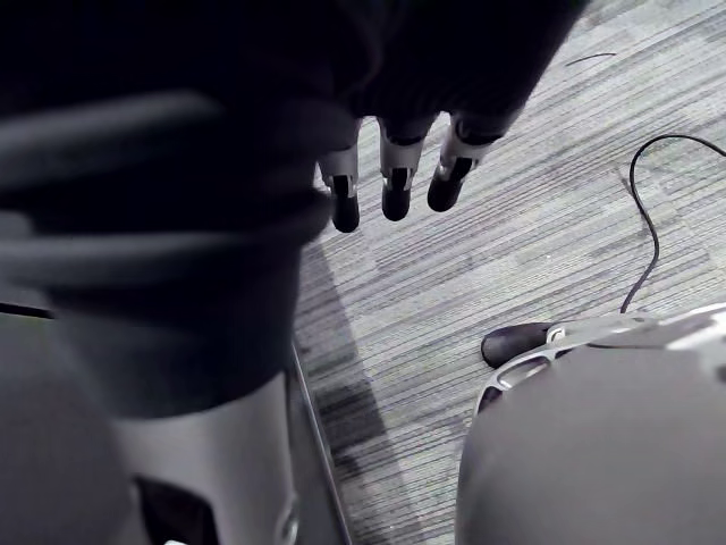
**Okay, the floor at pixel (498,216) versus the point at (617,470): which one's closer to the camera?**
the point at (617,470)

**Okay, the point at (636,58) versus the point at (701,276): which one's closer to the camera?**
the point at (701,276)

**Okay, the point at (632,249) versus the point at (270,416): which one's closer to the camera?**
the point at (270,416)

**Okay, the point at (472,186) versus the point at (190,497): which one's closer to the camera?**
the point at (190,497)

